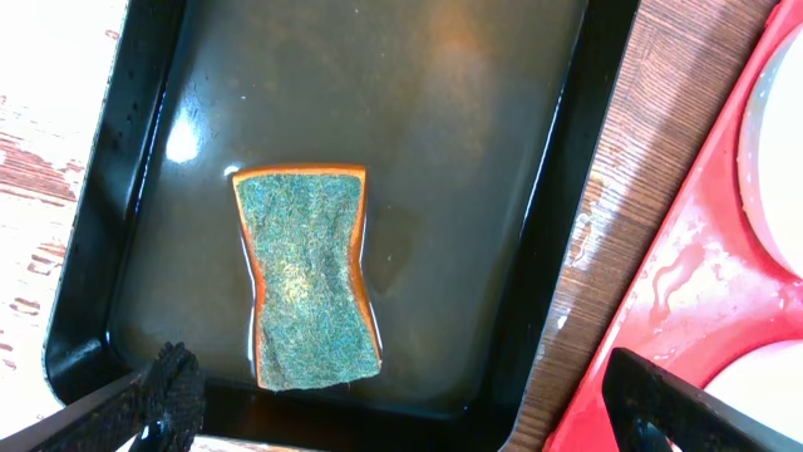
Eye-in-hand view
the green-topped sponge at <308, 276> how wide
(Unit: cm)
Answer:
4.7
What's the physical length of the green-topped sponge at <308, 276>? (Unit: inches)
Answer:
3.9
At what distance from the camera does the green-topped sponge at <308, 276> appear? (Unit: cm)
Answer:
17.0
